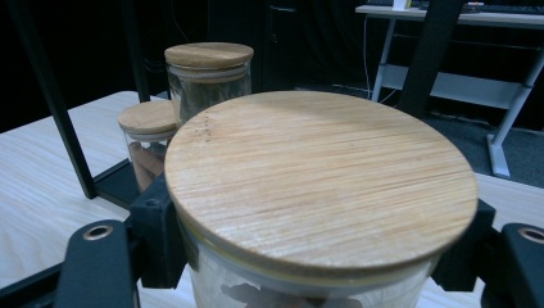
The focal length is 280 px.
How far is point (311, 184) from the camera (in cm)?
6.9
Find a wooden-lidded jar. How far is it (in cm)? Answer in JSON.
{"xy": [323, 191], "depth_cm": 6.7}
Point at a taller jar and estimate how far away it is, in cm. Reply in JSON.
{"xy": [207, 66], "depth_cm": 19.1}
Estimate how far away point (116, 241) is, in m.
0.068
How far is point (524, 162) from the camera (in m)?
1.537
